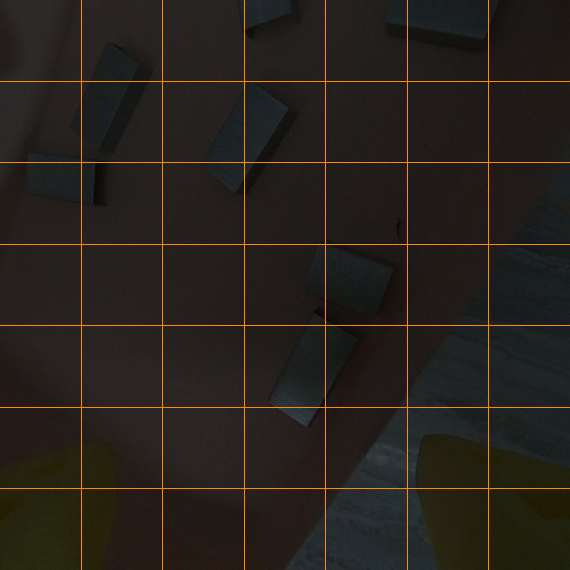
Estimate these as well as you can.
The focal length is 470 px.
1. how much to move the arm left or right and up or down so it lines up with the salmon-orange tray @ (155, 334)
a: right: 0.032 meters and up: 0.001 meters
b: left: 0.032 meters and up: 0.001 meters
b: left: 0.032 meters and up: 0.001 meters
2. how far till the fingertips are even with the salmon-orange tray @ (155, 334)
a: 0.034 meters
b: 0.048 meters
b: 0.048 meters
